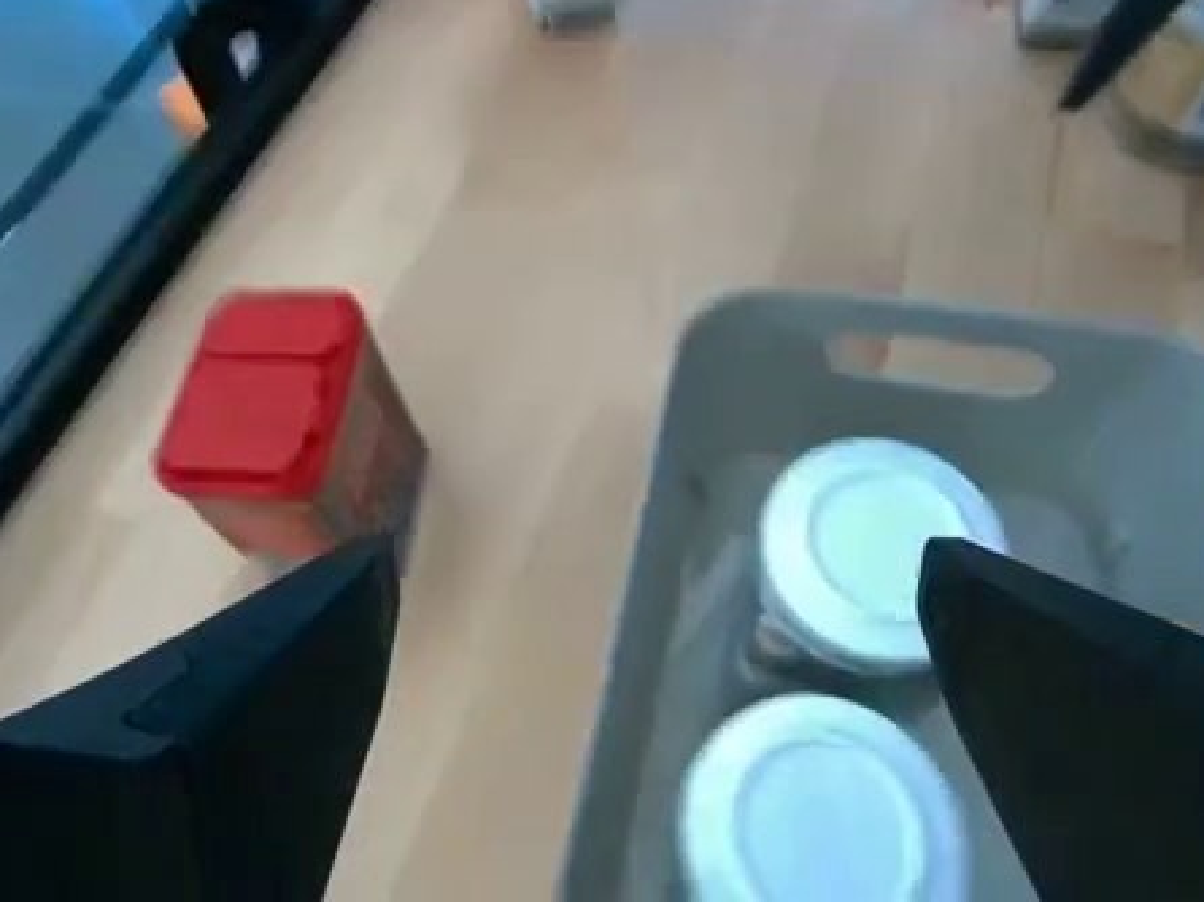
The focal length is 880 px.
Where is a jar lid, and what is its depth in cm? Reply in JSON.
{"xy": [816, 816], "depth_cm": 14.2}
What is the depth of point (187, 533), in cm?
31.2
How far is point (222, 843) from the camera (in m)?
0.065
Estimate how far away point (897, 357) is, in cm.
31.3
